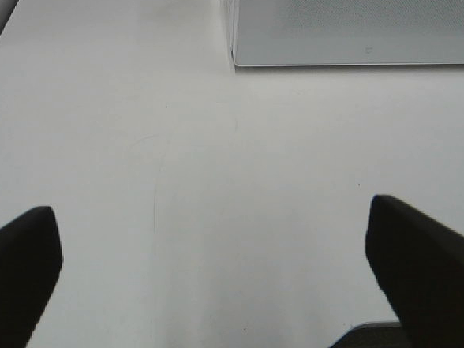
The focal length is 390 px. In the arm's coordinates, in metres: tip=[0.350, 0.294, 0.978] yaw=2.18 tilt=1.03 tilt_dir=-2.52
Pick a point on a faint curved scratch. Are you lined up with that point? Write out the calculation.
Faint curved scratch: at (147, 137)
Going straight down, the gripper lands: below the picture
Offset right in the picture ≈ -0.081 m
Offset up in the picture ≈ 0.239 m
Picture right, in the arm's axes = (cos(yaw), sin(yaw)) = (cos(2.18), sin(2.18)) = (-0.572, 0.820)
Picture up, in the arm's axes = (-sin(yaw), cos(yaw)) = (-0.820, -0.572)
Move = offset right * picture right + offset up * picture up = -0.081 * (-0.572, 0.820) + 0.239 * (-0.820, -0.572) = (-0.150, -0.203) m
New position = tip + move = (0.350, 0.294) + (-0.150, -0.203) = (0.200, 0.091) m
Length of the move = sqrt((-0.150)^2 + (-0.203)^2) = 0.252 m
Lined up (within 0.02 m)? 0.252 >= 0.02, so no
